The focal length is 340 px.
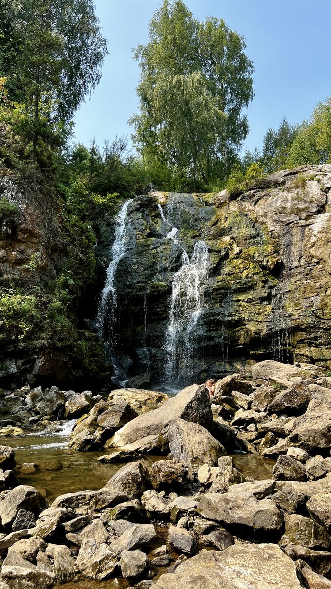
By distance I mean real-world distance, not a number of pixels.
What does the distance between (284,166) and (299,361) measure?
17.8 m

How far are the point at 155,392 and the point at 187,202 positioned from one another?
51.5ft

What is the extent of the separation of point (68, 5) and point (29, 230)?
2336 cm

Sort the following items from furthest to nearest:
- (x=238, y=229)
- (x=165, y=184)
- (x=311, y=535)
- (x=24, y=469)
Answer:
1. (x=165, y=184)
2. (x=238, y=229)
3. (x=24, y=469)
4. (x=311, y=535)

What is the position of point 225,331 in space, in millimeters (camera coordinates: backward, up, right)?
(-17688, -1921, 3104)

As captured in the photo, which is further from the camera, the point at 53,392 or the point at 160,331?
the point at 160,331

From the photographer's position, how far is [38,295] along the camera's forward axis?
14.1 metres

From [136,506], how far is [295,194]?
20.6 m

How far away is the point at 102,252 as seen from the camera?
21.8 metres

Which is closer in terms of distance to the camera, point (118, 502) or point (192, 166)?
point (118, 502)

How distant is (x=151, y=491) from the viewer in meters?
4.82

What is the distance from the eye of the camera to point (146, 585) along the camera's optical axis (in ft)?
10.0

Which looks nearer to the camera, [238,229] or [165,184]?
[238,229]

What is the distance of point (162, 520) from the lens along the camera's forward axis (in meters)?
4.35

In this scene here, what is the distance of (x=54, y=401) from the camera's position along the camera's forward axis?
36.1 ft

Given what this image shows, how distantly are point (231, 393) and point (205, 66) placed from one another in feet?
109

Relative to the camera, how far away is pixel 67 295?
15.0 metres

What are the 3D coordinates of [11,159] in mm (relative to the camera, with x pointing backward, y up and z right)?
(-16078, 6372, -7263)

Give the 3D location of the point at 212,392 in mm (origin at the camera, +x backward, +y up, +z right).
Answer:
(-11344, -3272, 1550)

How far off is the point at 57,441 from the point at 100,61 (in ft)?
101

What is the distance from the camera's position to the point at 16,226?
14500 millimetres

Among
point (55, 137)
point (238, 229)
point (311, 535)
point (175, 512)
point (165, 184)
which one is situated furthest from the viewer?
point (165, 184)

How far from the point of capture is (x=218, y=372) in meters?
17.5
